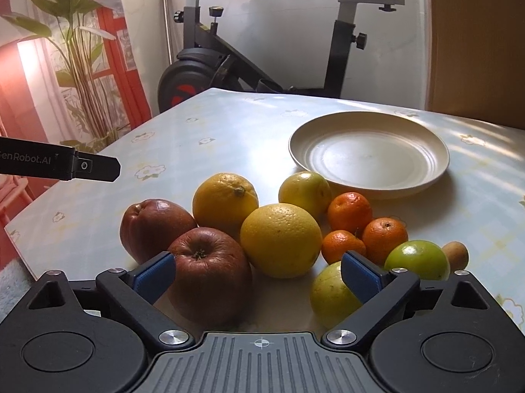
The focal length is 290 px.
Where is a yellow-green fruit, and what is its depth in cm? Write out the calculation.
Pixel: (304, 190)
Edge pixels: (284, 181), (329, 203)
Apparent size = sqrt((329 - 284)**2 + (203 - 181)**2) = 50 px
Physical size ~ 4.5 cm
Depth = focal length * physical size / apparent size = 290 * 4.5 / 50 = 26.1 cm
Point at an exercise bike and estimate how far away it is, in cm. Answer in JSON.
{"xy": [235, 58], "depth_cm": 96.2}
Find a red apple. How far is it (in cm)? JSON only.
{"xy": [210, 275], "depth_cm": 16.0}
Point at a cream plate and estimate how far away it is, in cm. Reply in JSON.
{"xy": [369, 159], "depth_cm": 32.8}
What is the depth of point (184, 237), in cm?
18.4
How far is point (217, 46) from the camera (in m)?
0.97
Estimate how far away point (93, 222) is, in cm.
30.3
